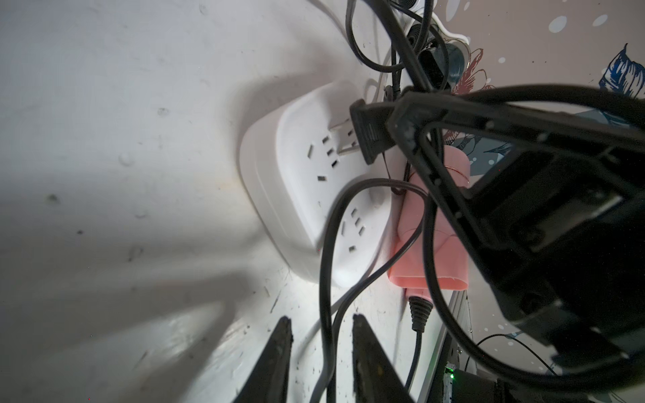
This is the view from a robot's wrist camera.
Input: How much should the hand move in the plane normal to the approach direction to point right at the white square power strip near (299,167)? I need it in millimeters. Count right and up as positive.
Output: [-9, 56]
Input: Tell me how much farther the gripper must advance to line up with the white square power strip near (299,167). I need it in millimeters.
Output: 28
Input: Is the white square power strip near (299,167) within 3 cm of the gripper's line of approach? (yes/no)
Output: no
